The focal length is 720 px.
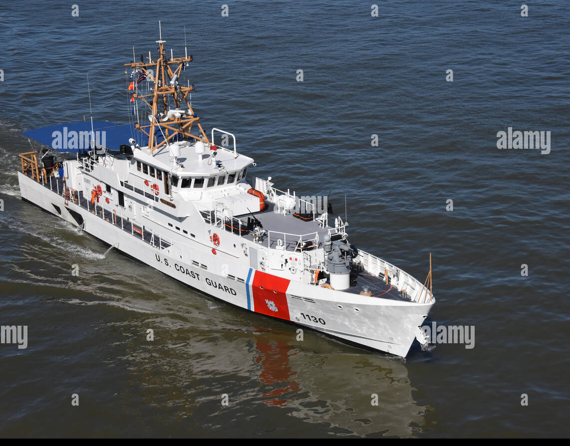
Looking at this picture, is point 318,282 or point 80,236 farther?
point 80,236

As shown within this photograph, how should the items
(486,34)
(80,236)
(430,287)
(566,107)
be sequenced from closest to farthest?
(430,287), (80,236), (566,107), (486,34)

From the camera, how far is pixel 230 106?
5832 cm

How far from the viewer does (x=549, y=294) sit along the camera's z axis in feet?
117

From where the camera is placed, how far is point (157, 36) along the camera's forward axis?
71.8m

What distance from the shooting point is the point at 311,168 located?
4869 cm

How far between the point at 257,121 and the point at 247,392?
2959cm

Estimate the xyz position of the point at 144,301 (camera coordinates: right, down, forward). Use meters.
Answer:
(-7.30, 4.10, 37.45)

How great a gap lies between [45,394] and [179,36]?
48.1m

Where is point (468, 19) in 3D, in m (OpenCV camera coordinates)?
(18.31, -20.30, 71.04)

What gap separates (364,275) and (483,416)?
8.80 meters

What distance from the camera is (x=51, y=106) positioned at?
196 ft

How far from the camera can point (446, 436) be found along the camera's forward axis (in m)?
27.6

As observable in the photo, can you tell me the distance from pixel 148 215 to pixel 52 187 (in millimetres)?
9565

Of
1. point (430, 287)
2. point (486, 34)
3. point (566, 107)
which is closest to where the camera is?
point (430, 287)

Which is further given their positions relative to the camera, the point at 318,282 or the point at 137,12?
the point at 137,12

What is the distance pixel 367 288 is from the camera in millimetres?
32683

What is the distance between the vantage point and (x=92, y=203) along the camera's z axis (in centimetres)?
4381

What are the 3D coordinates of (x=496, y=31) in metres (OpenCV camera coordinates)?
(20.21, -18.30, 68.17)

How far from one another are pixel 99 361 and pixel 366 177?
22437 millimetres

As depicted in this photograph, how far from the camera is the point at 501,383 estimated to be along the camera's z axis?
1186 inches

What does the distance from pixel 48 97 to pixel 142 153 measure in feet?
89.9
